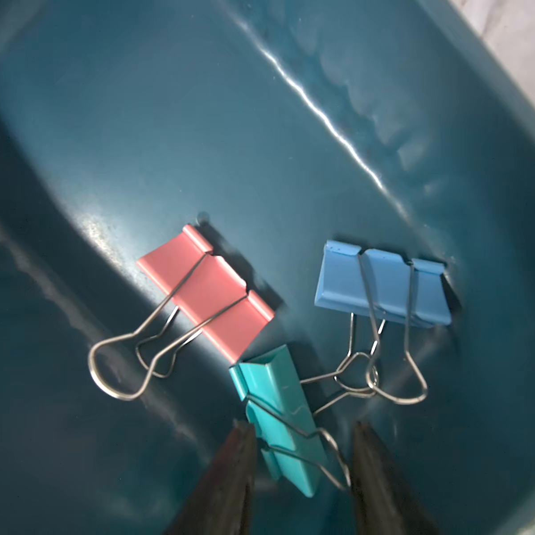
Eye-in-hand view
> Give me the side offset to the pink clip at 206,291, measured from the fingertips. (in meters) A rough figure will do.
0.04 to the left
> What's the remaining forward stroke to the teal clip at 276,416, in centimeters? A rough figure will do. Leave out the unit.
2
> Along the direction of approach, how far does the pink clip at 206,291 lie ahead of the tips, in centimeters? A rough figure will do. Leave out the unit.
4
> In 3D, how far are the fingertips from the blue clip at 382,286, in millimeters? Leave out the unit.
57
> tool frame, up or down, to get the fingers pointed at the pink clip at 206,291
up
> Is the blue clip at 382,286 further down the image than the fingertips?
no
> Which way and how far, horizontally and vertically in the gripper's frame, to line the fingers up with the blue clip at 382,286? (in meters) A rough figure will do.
0.03 to the right, then 0.03 up
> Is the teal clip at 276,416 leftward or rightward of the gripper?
left
